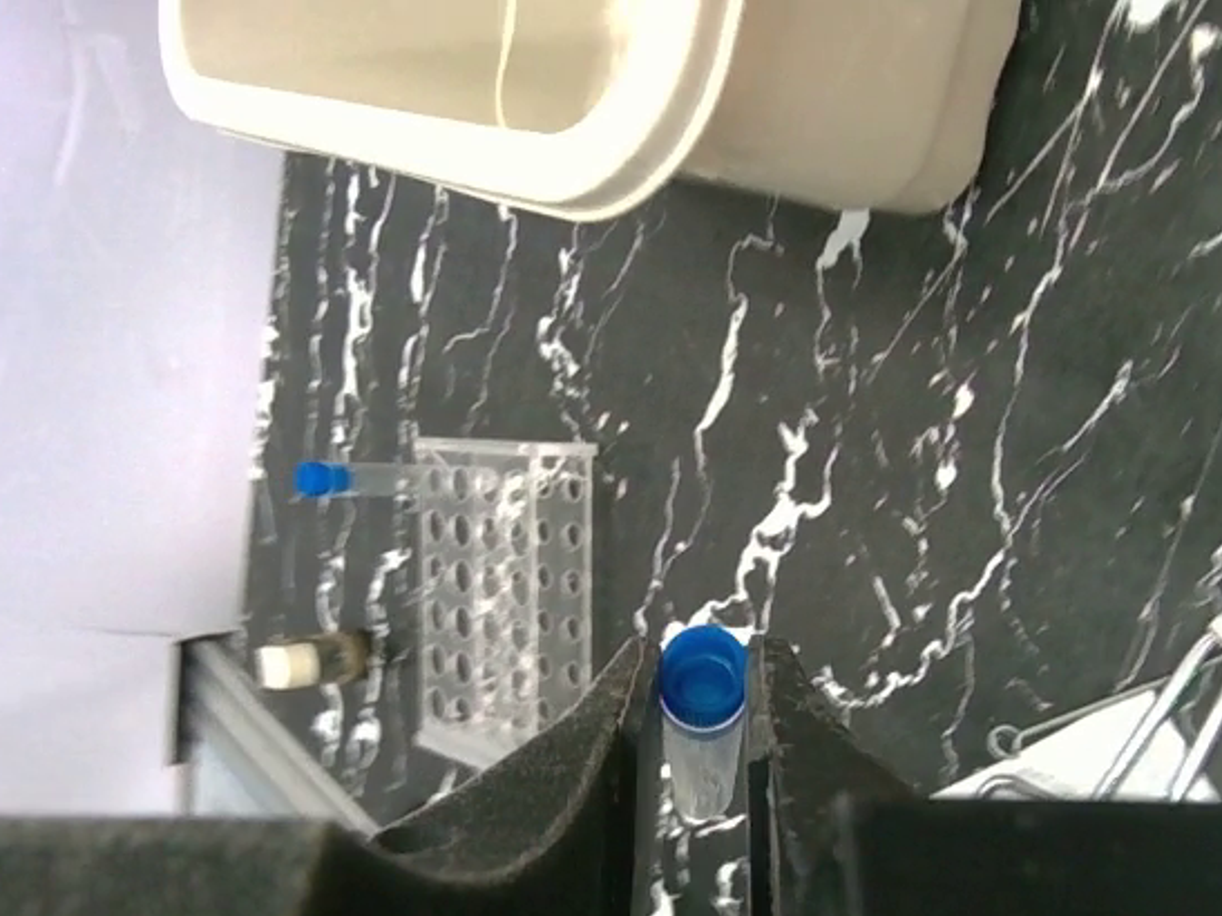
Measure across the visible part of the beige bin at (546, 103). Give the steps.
Real size ≈ 21.7 cm
Opposite edges: (184, 109), (988, 109)
Size in the image = 988 - 184 = 804 px
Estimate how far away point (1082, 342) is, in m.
0.258
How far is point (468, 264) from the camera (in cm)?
42.8
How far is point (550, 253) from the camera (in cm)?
39.3
